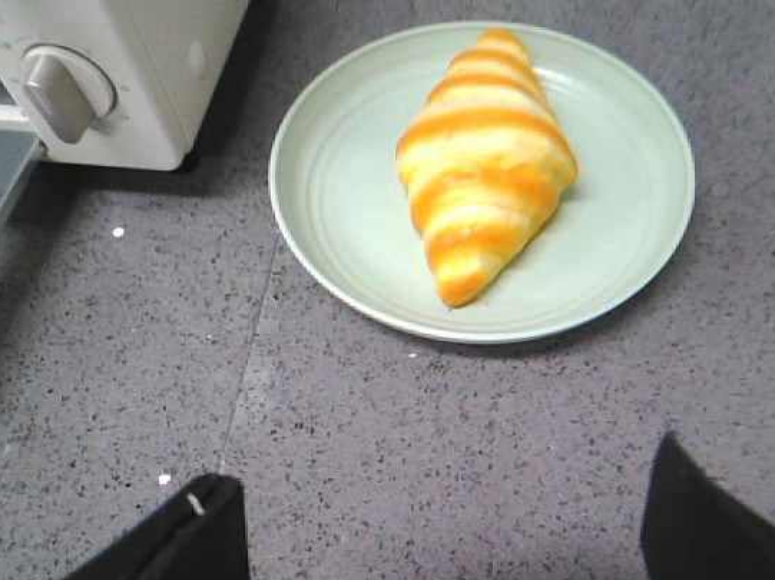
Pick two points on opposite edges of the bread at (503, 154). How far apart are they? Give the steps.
Physical size: about 7.5 cm
Edges: (408, 197), (561, 129)
Size in pixels = sqrt((561 - 408)^2 + (197 - 129)^2) = 167 px
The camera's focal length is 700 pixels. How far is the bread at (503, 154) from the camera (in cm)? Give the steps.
Distance from the camera = focal length * physical size / size in pixels = 700 * 7.5 / 167 = 31.4 cm
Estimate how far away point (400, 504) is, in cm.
27.9
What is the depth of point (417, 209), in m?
0.320
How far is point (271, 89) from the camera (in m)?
0.398
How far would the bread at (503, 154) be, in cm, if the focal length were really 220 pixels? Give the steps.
Distance from the camera = focal length * physical size / size in pixels = 220 * 7.5 / 167 = 9.9 cm
